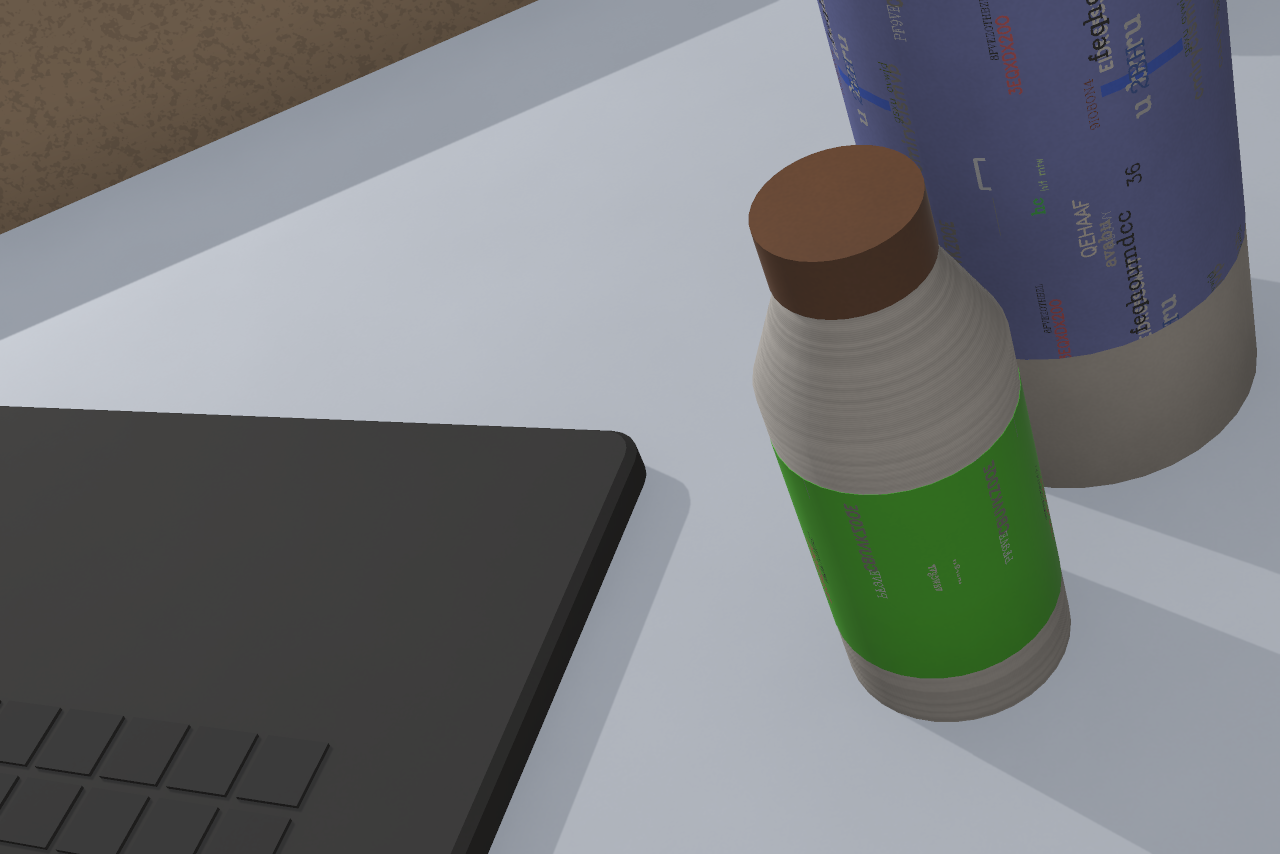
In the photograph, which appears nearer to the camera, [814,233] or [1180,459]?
[814,233]

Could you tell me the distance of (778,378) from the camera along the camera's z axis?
1.041 feet

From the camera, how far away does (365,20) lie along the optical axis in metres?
0.604

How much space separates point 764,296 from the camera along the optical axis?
474 mm

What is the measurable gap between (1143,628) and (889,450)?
9.0cm

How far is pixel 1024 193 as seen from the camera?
341 millimetres

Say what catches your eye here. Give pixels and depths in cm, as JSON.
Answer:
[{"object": "bottle", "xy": [904, 440], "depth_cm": 30.9}]

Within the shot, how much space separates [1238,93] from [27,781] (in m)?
0.346

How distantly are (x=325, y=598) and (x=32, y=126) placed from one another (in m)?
0.251

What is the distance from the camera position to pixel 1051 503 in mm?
397

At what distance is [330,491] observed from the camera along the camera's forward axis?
45.2cm

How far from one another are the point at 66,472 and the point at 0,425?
1.51 inches

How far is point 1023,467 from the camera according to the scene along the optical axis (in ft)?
1.084

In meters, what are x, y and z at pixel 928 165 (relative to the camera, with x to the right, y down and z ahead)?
(0.055, -0.050, 0.346)

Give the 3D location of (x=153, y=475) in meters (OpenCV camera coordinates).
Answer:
(-0.128, 0.013, 0.478)

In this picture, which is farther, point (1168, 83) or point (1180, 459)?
point (1180, 459)

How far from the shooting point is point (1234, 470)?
388 mm

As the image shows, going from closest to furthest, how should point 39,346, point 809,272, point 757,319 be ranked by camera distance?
point 809,272
point 757,319
point 39,346
